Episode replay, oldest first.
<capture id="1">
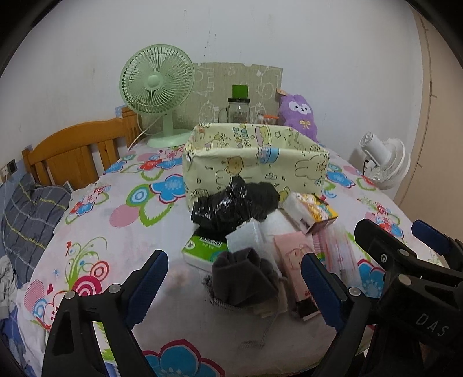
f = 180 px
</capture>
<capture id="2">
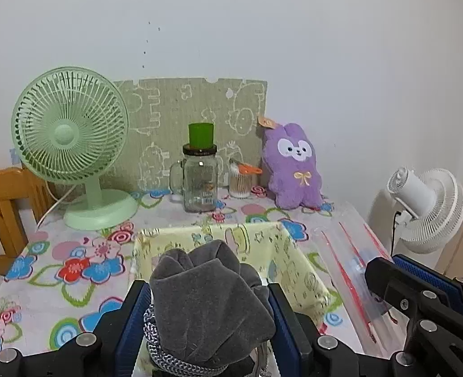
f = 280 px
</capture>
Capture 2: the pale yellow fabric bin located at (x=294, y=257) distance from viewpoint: 312 mm
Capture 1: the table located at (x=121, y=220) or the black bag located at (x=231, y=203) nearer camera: the black bag
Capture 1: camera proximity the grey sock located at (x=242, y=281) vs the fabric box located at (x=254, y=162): the grey sock
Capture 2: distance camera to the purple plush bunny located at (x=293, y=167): 621 mm
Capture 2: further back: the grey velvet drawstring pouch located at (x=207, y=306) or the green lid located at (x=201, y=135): the green lid
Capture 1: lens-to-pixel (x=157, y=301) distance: 143 mm
